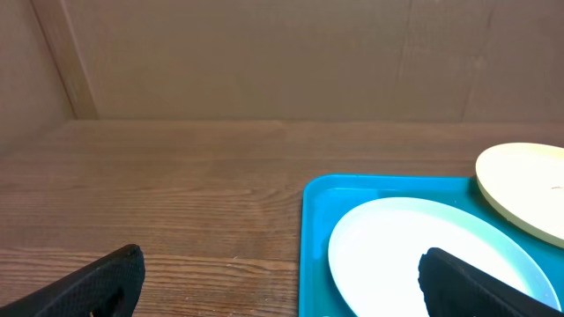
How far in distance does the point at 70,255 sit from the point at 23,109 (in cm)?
42.4

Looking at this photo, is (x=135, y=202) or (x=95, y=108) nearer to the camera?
(x=135, y=202)

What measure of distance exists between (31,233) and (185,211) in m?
0.177

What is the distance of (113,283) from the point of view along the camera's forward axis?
3.08 inches

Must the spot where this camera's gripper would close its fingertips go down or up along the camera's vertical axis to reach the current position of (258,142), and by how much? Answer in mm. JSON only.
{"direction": "up", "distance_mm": 65}

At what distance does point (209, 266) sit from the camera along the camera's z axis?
0.947 feet

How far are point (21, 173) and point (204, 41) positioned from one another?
1.236ft

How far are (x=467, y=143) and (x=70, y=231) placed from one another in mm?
612

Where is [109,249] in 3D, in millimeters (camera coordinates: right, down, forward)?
(-190, 99, 310)

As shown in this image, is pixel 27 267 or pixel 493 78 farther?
pixel 493 78

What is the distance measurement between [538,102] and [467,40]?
205 mm

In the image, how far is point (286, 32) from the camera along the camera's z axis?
0.533 m

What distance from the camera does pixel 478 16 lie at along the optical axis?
499mm

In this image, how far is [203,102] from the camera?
0.613m

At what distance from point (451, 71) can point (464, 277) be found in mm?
583

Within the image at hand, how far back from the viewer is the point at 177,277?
10.95 inches

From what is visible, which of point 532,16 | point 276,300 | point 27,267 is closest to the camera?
point 276,300

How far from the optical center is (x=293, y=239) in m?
0.318

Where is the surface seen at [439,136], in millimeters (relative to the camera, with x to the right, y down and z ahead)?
(290, -44, 529)

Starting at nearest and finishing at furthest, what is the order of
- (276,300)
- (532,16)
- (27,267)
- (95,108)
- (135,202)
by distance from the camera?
(276,300)
(27,267)
(135,202)
(532,16)
(95,108)

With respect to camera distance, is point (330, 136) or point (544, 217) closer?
point (544, 217)

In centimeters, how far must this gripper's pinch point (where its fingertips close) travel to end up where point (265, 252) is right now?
21.9

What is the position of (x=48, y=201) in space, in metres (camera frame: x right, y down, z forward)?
(-0.321, 0.057, 0.386)

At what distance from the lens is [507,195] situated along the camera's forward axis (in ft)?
1.139

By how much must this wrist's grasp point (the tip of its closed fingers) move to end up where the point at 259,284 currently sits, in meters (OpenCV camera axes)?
(-0.022, 0.085, 0.174)

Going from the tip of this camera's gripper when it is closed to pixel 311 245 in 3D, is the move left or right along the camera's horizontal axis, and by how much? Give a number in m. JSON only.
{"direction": "right", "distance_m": 0.031}

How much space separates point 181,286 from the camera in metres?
0.269
